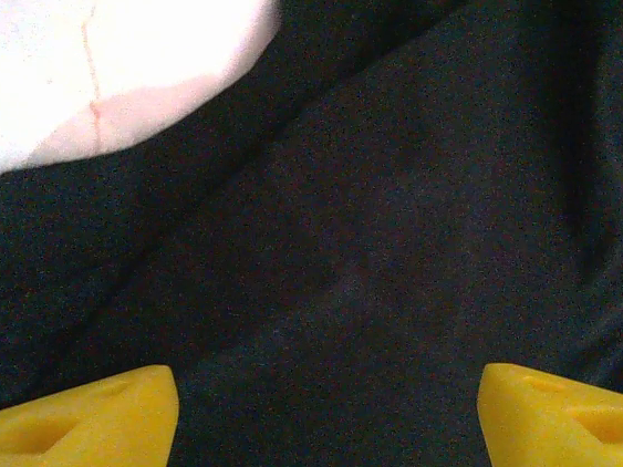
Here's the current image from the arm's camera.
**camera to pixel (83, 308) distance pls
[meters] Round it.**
It's about 0.10 m away.

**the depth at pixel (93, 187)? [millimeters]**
It's roughly 97 mm from the lens.

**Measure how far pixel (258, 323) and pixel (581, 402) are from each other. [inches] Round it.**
About 3 in apart.

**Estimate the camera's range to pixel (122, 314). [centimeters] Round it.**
10 cm, roughly.

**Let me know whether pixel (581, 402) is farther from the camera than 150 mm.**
Nope.

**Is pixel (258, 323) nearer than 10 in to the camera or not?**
Yep.

